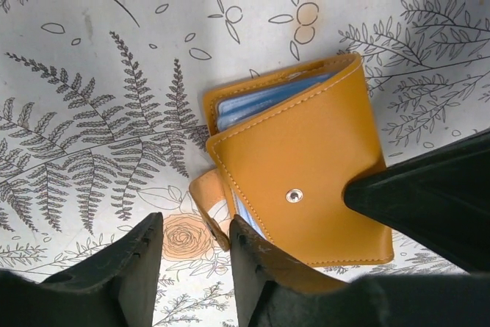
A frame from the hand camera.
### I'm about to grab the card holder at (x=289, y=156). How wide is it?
Looks like 80 millimetres.

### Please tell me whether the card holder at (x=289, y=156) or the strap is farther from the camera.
The strap.

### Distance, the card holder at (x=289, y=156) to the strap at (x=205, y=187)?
I get 48 millimetres.

